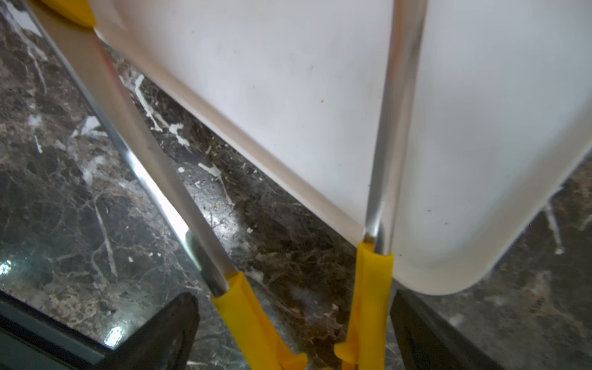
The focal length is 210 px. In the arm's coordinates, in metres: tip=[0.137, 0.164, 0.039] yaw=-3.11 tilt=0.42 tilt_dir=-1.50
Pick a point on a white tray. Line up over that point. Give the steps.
White tray: at (272, 68)
Going straight down, the gripper lands at: (297, 269)
Offset right in the image ≈ -0.015 m
Offset up in the image ≈ 0.111 m
Image right, in the arm's axes = (cos(yaw), sin(yaw)) = (cos(-3.11), sin(-3.11)) = (-1.000, -0.032)
Image up, in the arm's axes = (-sin(yaw), cos(yaw)) = (0.032, -1.000)
Move = offset right × image right + offset up × image up = -0.015 × (-1.000, -0.032) + 0.111 × (0.032, -1.000) = (0.019, -0.111) m
New position = tip + move = (0.137, 0.164) + (0.019, -0.111) = (0.156, 0.053) m
Length of the move = √(0.019² + (-0.111)²) = 0.113 m
Lined up to begin with (within 0.02 m)? 0.113 ≥ 0.02, so no
